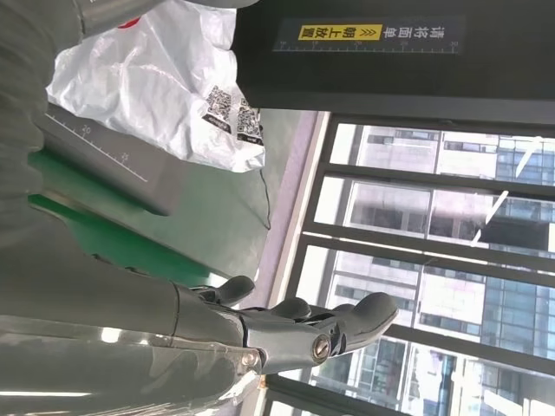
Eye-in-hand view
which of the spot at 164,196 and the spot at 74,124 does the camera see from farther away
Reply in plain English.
The farther one is the spot at 164,196.
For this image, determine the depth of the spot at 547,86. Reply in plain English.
It's roughly 0.304 m from the lens.
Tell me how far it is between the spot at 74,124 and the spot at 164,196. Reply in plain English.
approx 0.131 m
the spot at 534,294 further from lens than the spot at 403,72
Yes.
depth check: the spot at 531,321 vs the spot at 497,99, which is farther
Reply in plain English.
That's the spot at 531,321.
